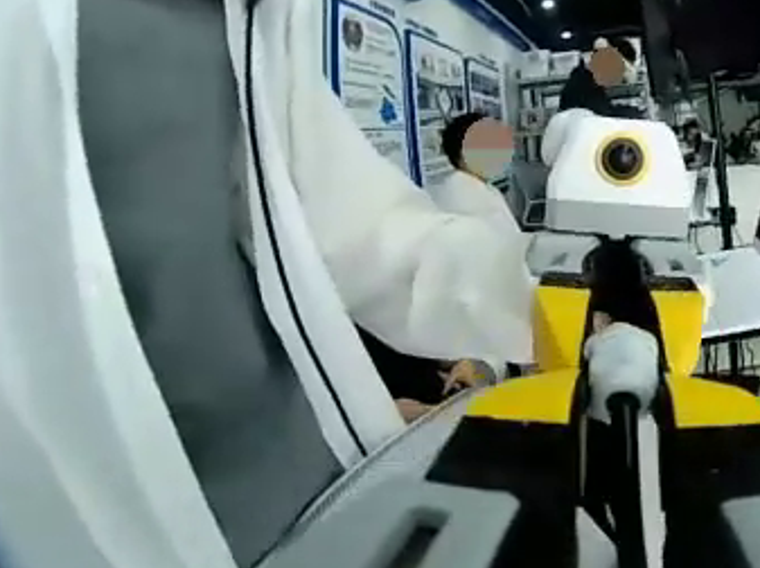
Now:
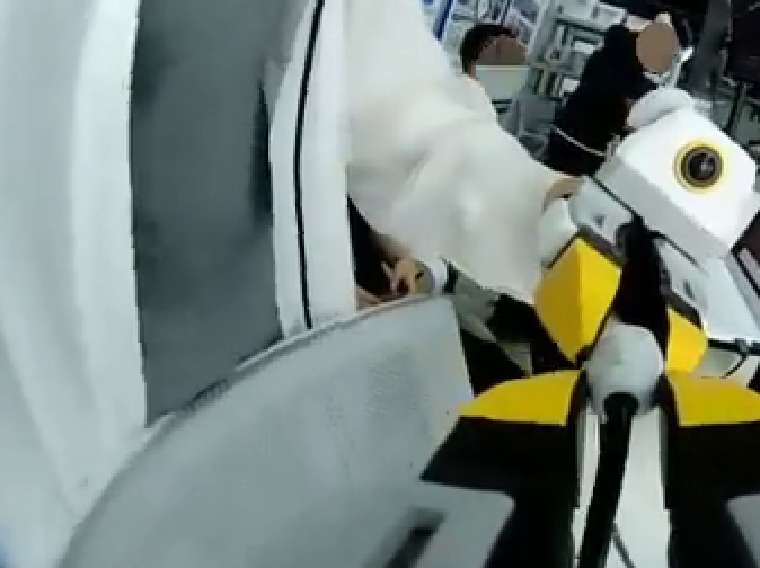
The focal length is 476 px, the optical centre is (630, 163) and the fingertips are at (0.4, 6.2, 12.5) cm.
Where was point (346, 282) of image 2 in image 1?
[388, 403]
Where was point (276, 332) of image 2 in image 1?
[336, 468]
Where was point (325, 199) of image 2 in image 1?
[335, 340]
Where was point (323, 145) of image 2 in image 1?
[315, 296]
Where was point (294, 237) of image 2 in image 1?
[322, 380]
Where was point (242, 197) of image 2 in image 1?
[260, 360]
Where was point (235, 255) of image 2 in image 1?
[273, 412]
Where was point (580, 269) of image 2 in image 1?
[544, 308]
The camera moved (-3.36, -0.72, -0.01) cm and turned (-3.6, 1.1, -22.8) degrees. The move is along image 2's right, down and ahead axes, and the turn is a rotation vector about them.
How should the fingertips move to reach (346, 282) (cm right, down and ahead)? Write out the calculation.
Match in image 1: (388, 403)
Lens distortion: too large to triangulate
Depth by eye ≈ 26.6 cm
Right of the camera ≈ -18.7 cm
Down from the camera ≈ 7.9 cm
Offset = (right, down, depth) - fingertips = (-18.7, 7.9, 26.6) - (0.4, 6.2, 12.5) = (-19.1, 1.7, 14.1) cm
If I closed now, would that point be between the fingertips? no
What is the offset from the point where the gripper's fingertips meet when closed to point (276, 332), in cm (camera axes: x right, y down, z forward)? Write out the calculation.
Match in image 1: (336, 468)
Lens distortion: too large to triangulate
Depth by eye ≈ 20.5 cm
Right of the camera ≈ -20.5 cm
Down from the camera ≈ 9.8 cm
Offset = (right, down, depth) - fingertips = (-20.5, 9.8, 20.5) - (0.4, 6.2, 12.5) = (-20.9, 3.6, 8.0) cm
If I closed now, would that point be between the fingertips? no
